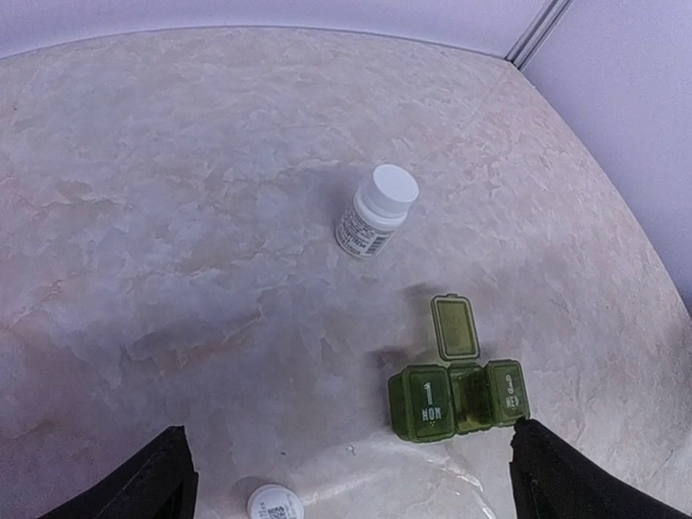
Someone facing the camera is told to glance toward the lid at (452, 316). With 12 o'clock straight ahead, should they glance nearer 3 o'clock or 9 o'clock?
9 o'clock
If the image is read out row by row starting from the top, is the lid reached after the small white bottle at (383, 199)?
yes
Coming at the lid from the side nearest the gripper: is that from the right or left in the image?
left
